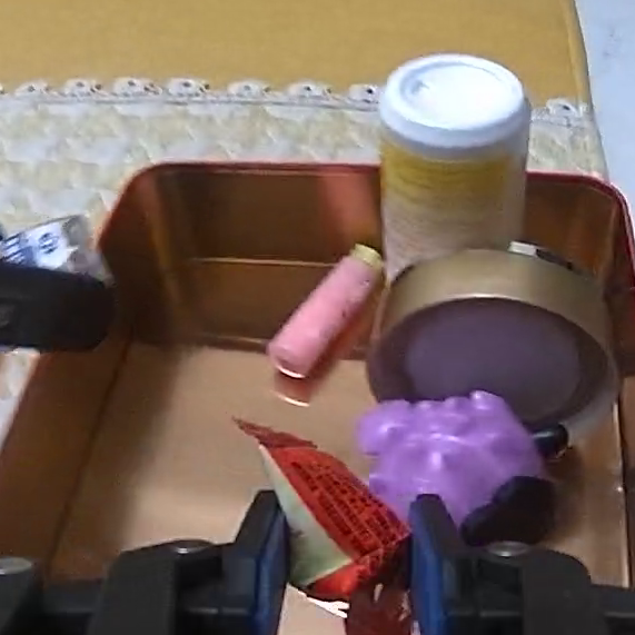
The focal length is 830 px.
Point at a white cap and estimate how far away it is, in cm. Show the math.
Pixel: (453, 99)
Edges: (379, 101), (527, 101)
Apparent size = 527 - 379 = 148 px
Actual size ≈ 4.3 cm
Depth = focal length × actual size / apparent size = 830 × 4.3 / 148 = 24.1 cm
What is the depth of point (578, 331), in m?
0.226
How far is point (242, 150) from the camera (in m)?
0.416
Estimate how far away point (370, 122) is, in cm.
42.5
